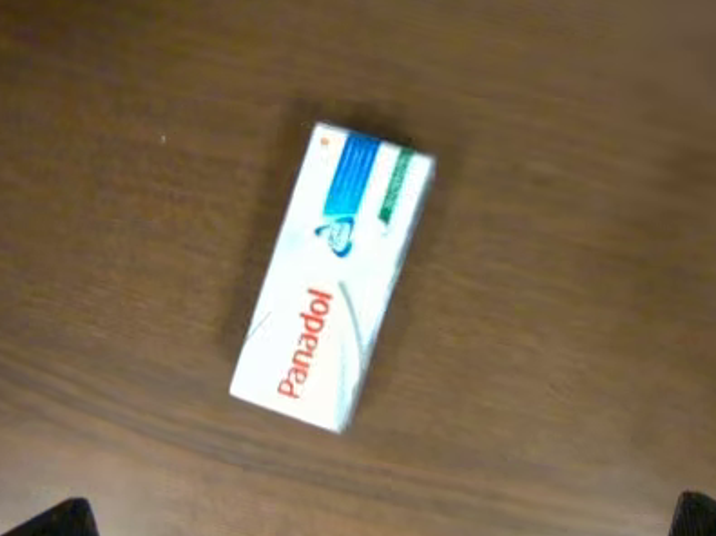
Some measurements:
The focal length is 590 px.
**Give me the fingertip distance to the white Panadol box near (354, 209). Report lengths in inches. Round it. Format: JSON**
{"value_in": 7}

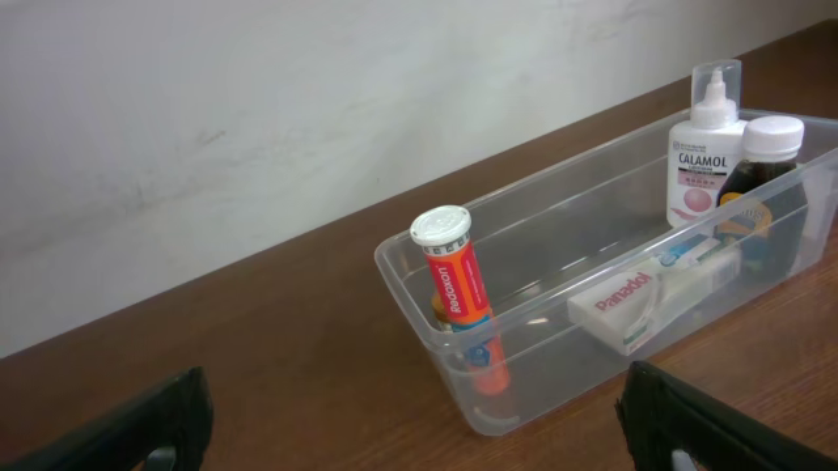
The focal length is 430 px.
**Give me the fingertip distance to the white bottle near (705, 138). Report lengths in inches. Round it. Format: JSON**
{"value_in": 13}

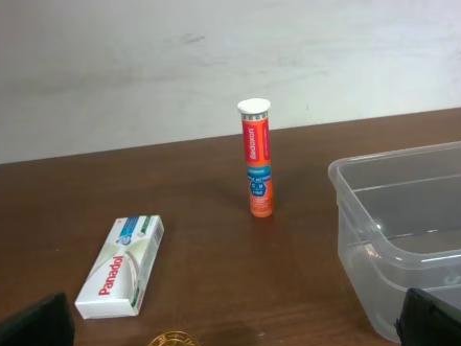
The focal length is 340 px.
**Give me the fingertip distance to the container near (455, 209). Report lengths in inches. Round it. Format: JSON**
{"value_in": 13}

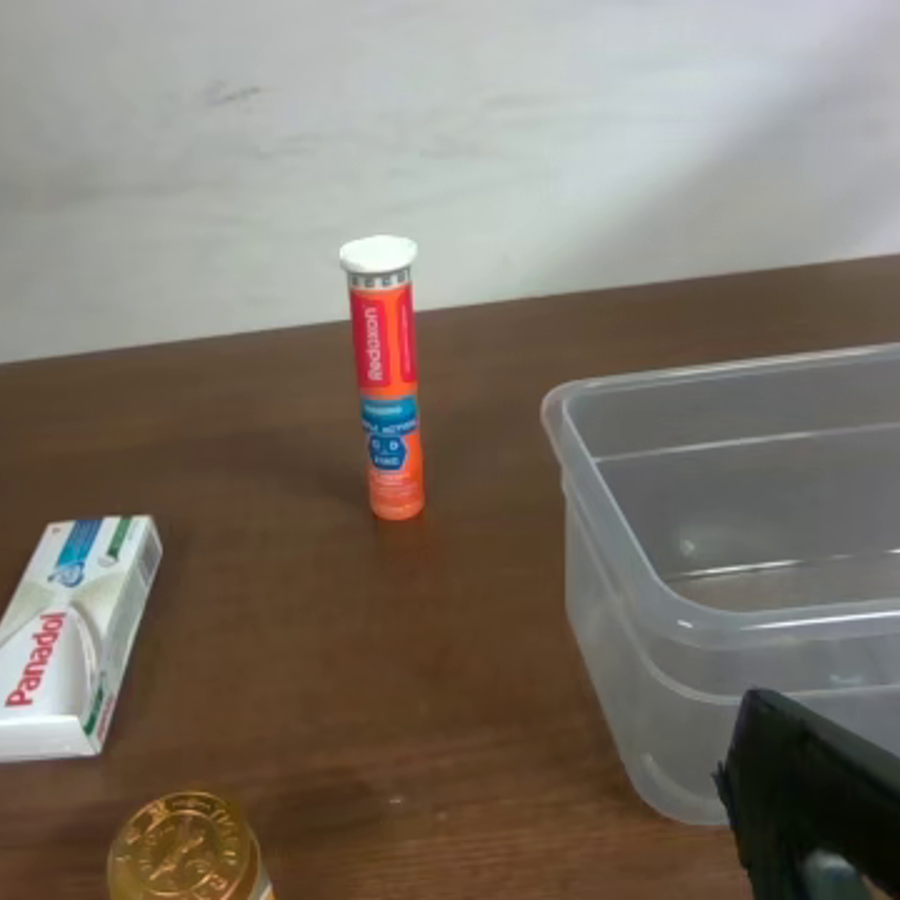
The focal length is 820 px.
**Give me the fingertip distance to the white cap near (381, 253). Report lengths in inches. Round it. Format: JSON**
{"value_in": 11}

